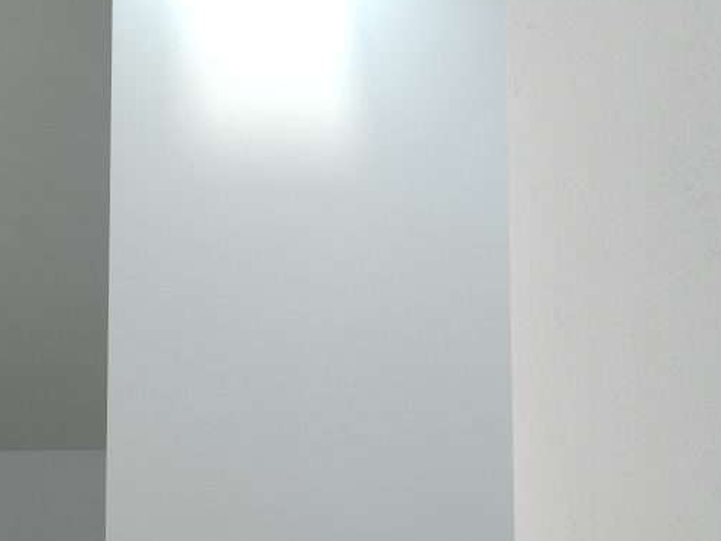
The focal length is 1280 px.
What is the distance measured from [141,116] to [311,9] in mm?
784

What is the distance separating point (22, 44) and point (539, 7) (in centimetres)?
520

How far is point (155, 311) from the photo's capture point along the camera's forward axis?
187 inches

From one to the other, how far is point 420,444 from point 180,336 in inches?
39.2

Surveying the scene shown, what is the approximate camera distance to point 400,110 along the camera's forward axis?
4.98 metres

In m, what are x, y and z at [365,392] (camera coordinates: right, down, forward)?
(0.02, 0.46, 4.87)

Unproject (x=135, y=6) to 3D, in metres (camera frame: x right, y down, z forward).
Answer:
(-0.85, -1.00, 4.81)

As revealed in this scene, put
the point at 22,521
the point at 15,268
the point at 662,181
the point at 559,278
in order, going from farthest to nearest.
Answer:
the point at 22,521 > the point at 15,268 > the point at 559,278 > the point at 662,181

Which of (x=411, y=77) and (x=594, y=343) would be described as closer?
(x=594, y=343)

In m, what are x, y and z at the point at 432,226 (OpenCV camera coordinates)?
(0.27, -0.17, 4.96)

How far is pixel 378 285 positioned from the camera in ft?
16.1

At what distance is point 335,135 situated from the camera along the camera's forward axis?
16.1 ft

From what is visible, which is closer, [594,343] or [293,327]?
[594,343]

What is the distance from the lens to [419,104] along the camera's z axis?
4.99m

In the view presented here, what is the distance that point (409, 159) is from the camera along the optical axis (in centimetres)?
497

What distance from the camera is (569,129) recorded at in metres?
1.81

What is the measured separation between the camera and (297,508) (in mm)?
4784

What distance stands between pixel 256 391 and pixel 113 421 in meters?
0.54

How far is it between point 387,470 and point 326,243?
885 mm

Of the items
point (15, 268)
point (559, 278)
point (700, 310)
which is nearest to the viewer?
point (700, 310)

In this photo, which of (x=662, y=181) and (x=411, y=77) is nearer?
(x=662, y=181)

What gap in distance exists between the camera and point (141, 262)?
4.74 meters

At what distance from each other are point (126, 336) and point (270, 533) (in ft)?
2.96
